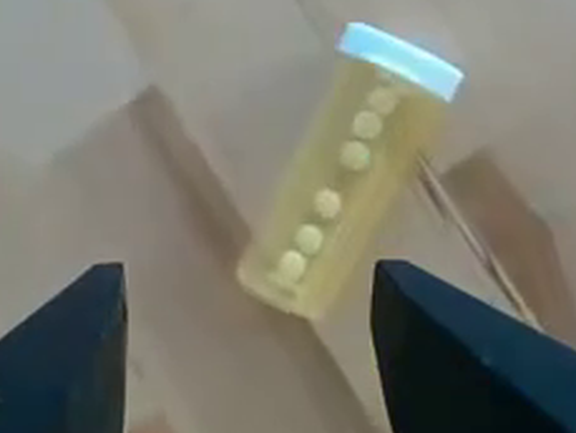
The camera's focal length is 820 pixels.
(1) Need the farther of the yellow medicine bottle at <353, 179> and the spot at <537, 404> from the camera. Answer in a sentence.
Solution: Depth comparison of the yellow medicine bottle at <353, 179> and the spot at <537, 404>: the farther is the yellow medicine bottle at <353, 179>.
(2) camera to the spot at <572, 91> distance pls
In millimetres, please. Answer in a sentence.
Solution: The spot at <572, 91> is at a depth of 188 millimetres.
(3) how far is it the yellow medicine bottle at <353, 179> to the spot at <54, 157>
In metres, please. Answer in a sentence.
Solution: Measured point to point, the yellow medicine bottle at <353, 179> and the spot at <54, 157> are 0.07 metres apart.
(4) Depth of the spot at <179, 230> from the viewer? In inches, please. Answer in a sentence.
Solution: Along the camera's viewing axis, the spot at <179, 230> is 8 inches out.
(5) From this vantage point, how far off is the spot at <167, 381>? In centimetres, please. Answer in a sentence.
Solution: Along the camera's viewing axis, the spot at <167, 381> is 20 centimetres out.
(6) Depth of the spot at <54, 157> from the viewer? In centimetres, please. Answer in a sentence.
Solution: The spot at <54, 157> sits 20 centimetres from the camera.
